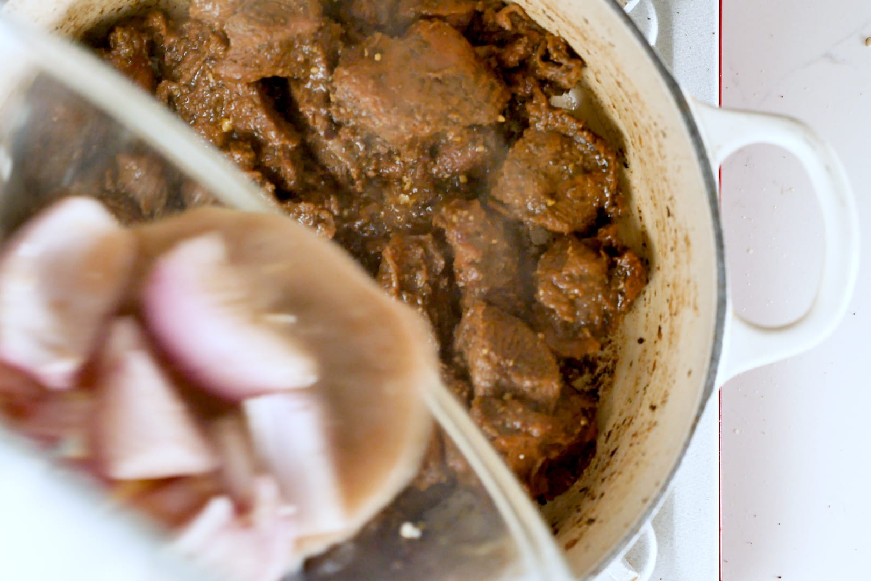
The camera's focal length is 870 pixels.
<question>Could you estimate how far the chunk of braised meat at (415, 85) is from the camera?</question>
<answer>31.8 cm</answer>
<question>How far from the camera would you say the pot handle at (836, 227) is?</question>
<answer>27.4 cm</answer>
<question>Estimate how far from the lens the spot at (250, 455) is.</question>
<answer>21.7 cm</answer>
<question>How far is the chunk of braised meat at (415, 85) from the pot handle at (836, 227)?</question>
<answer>15.0 cm</answer>
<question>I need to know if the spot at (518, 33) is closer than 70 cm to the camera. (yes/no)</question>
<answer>yes</answer>
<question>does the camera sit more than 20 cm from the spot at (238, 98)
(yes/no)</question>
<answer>yes</answer>
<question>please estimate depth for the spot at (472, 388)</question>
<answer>32.7 cm</answer>
